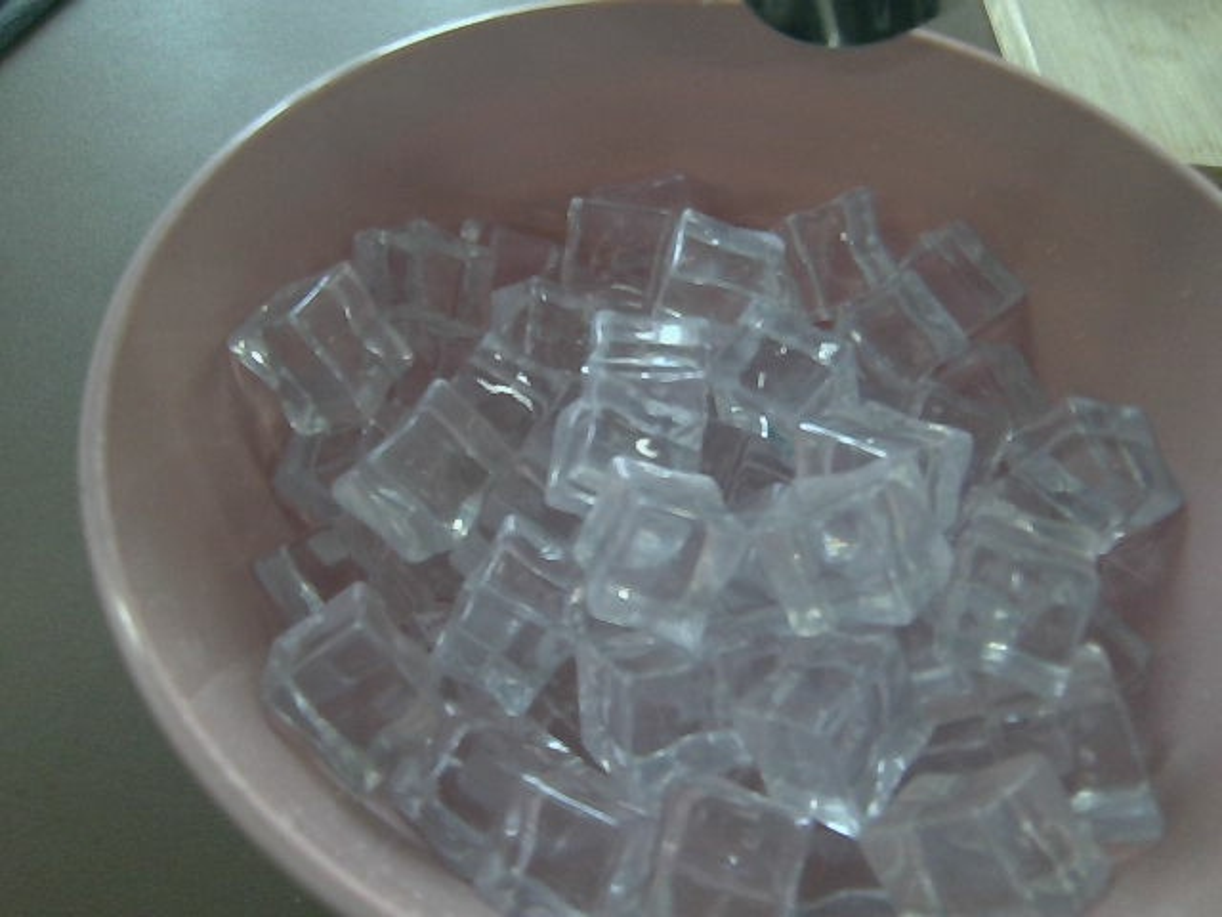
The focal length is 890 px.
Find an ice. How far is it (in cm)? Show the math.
Pixel: (978, 841)
Edge pixels: (874, 868), (1082, 827)
Apparent size = √((1082 − 874)² + (868 − 827)²) = 212 px
Actual size ≈ 3.1 cm
Depth = focal length × actual size ÷ apparent size = 890 × 3.1 ÷ 212 = 13.0 cm
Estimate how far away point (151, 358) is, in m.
0.144
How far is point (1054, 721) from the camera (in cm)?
14.6
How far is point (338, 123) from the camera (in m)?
0.180
